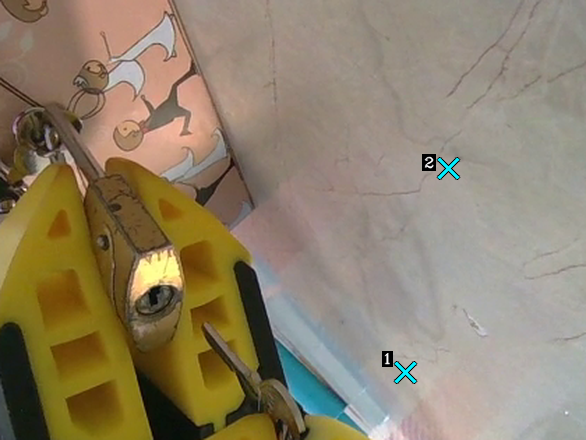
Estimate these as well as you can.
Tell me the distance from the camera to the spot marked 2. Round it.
Somewhere near 12 cm.
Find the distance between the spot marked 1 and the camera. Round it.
Depth: 27 cm.
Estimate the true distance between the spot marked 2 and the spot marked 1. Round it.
Roughly 18 cm in a straight line.
